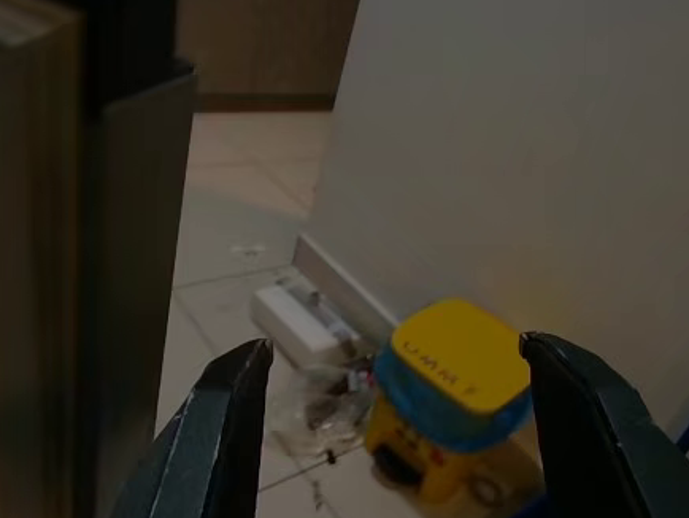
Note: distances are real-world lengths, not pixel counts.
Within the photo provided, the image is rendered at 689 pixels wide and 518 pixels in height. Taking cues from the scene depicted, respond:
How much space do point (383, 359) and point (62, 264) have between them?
3.155 ft

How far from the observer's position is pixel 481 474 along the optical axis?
3.999 feet

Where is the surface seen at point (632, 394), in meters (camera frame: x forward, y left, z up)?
(0.088, -0.039, -0.019)

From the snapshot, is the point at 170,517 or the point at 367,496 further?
the point at 367,496

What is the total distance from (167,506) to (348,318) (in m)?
1.43

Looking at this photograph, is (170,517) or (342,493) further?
(342,493)

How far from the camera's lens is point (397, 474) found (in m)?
1.16

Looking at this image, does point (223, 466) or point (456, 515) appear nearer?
point (223, 466)

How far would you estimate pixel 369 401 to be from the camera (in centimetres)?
124.5

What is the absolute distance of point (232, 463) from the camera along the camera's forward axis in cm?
8.2

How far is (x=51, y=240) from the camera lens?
0.521ft

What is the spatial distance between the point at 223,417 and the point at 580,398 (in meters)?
0.05

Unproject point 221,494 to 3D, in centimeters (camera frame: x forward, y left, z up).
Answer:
(7.6, 1.4, -2.8)

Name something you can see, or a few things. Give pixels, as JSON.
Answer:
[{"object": "blue band", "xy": [434, 417]}, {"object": "white wall panel", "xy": [594, 92]}, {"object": "pale tiled floor", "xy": [246, 269]}]

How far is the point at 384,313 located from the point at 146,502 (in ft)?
4.39

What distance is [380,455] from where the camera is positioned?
1.18 metres

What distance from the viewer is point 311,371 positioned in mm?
1292

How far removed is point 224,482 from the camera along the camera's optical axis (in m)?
0.08
